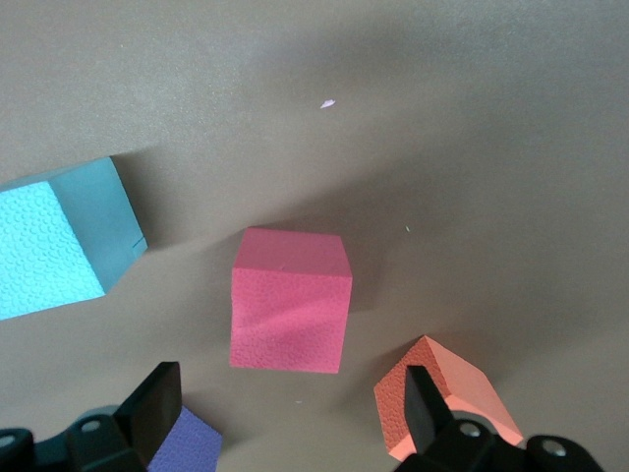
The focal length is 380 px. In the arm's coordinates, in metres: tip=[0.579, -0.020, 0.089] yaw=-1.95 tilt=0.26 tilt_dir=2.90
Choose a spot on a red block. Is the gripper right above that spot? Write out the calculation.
Red block: pixel (289, 314)
Spot straight below the gripper: (294, 334)
Error right in the image ≈ -0.003 m
Error up in the image ≈ 0.013 m
Image right, in the arm's axes = (cos(yaw), sin(yaw)) = (cos(-1.95), sin(-1.95)) = (-0.370, -0.929)
Image up, in the arm's axes = (-sin(yaw), cos(yaw)) = (0.929, -0.370)
Move = error right × image right + error up × image up = -0.003 × (-0.370, -0.929) + 0.013 × (0.929, -0.370) = (0.013, -0.002) m
Goal = tip + move = (0.579, -0.020) + (0.013, -0.002) = (0.592, -0.022) m
Length of the move = √(0.013² + (-0.002)²) = 0.013 m
Lined up (within 0.02 m)? 0.013 < 0.02, so yes
